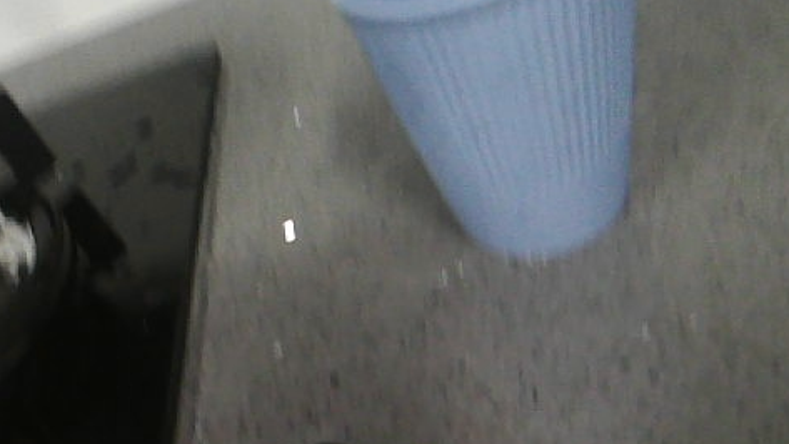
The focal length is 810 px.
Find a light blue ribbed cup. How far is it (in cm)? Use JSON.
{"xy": [491, 12], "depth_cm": 19.3}
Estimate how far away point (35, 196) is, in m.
0.394
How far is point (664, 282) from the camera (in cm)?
24.3
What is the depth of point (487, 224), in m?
0.262
